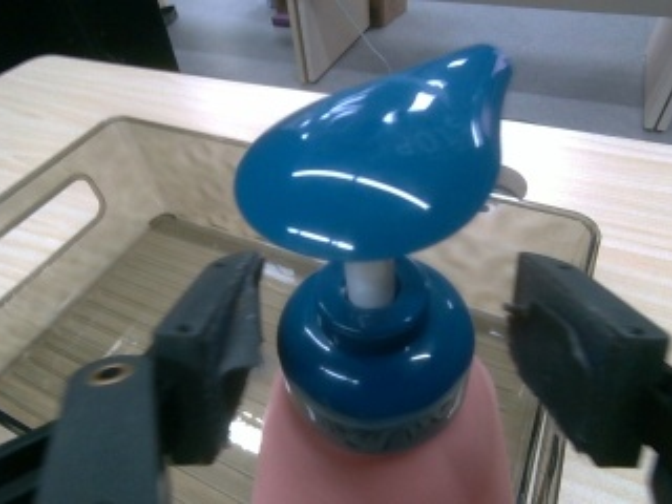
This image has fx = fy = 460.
Would you say pixel (x=179, y=45) lies more than 40 inches from where the camera is?
A. Yes
B. No
Answer: A.
Which has the larger distance to the camera, pixel (x=551, y=393) or pixel (x=57, y=362)?
A. pixel (x=551, y=393)
B. pixel (x=57, y=362)
Answer: B.
What's the distance from my viewpoint to the pink pump bottle at (x=376, y=358)?
A. 2.6 inches
B. 4.5 inches
Answer: A.
Could you estimate how far pixel (x=490, y=299) is from the camera?
A. 9.2 inches
B. 4.6 inches
Answer: A.
How far away does pixel (x=612, y=379) sit from the point where this was shot?
A. 2.6 inches
B. 1.2 inches
C. 0.6 inches
D. 5.6 inches
Answer: A.
Measure the pink pump bottle at (x=376, y=358) to pixel (x=57, y=362), straight line.
A. 18.3 inches
B. 9.5 inches
Answer: B.
Quick one: depth of pixel (x=55, y=22)?
A. 44.1 inches
B. 14.3 inches
C. 20.8 inches
D. 30.3 inches
Answer: A.
